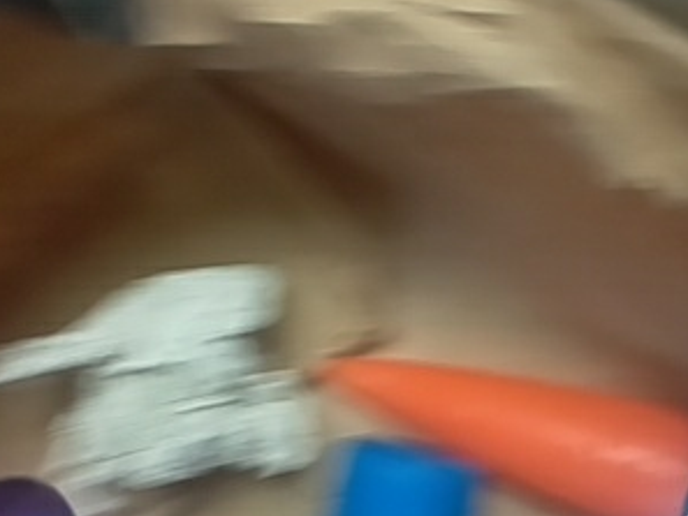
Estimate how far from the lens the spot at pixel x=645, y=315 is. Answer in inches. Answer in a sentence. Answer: From where the picture was taken, the spot at pixel x=645, y=315 is about 7.3 in away.
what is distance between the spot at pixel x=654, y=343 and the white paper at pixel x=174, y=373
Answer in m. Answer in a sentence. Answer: The vector from the spot at pixel x=654, y=343 to the white paper at pixel x=174, y=373 has a length of 0.116 m.
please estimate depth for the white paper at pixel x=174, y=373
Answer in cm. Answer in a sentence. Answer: The distance from the camera to the white paper at pixel x=174, y=373 is 17.7 cm.
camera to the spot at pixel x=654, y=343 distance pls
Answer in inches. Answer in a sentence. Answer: In this image, the depth of the spot at pixel x=654, y=343 is roughly 7.3 in.
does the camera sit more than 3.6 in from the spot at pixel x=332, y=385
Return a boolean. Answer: true
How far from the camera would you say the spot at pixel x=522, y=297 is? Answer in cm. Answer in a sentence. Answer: Looking through the camera, the spot at pixel x=522, y=297 is about 20.3 cm away.
